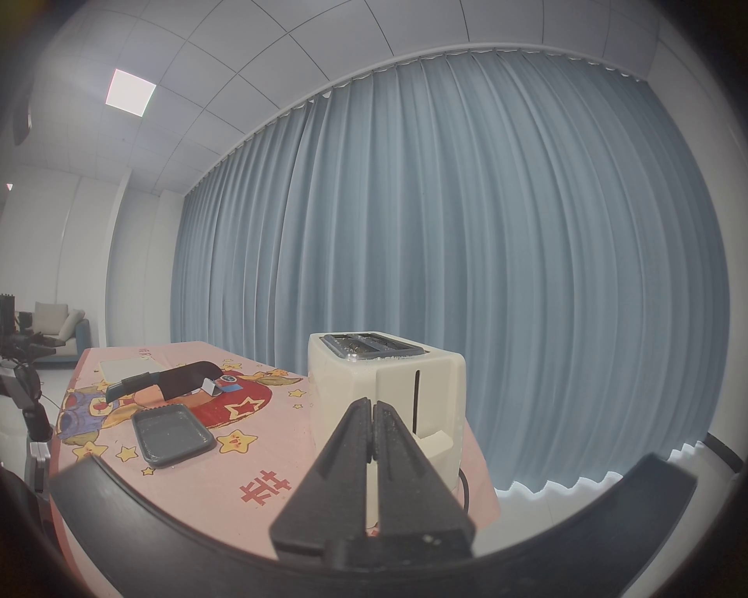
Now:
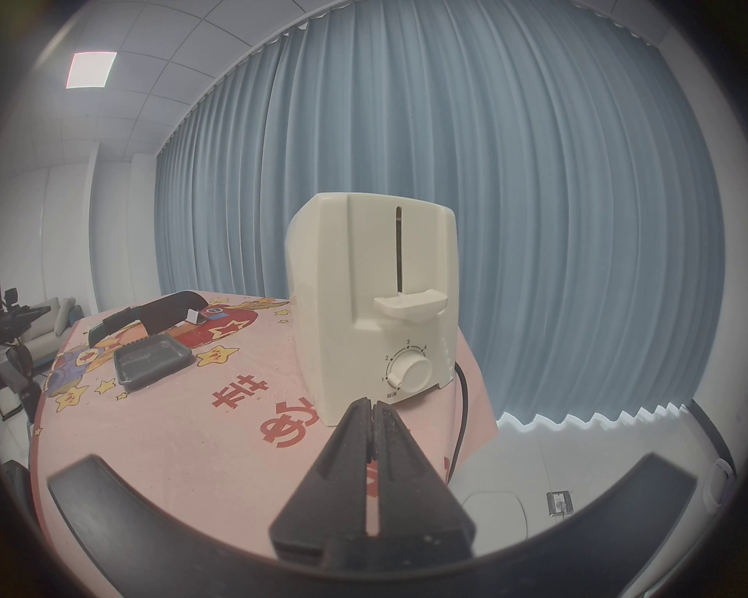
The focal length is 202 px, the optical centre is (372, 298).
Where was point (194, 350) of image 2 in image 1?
[213, 432]
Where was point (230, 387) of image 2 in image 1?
[255, 482]
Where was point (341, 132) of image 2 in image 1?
[358, 206]
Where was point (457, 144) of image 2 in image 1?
[465, 221]
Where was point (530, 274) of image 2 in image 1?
[537, 345]
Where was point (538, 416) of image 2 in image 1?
[549, 482]
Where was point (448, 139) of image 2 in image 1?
[457, 216]
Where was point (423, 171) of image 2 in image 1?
[433, 247]
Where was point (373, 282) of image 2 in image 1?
hidden
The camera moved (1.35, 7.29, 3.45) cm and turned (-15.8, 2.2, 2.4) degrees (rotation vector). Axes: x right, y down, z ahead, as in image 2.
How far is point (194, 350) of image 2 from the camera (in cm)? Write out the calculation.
In image 1: (213, 432)
Lens distortion: too large to triangulate
Depth by eye: about 23.5 cm
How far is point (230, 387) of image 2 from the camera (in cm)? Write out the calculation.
In image 1: (255, 482)
Lens distortion: too large to triangulate
Depth by eye: about 17.2 cm
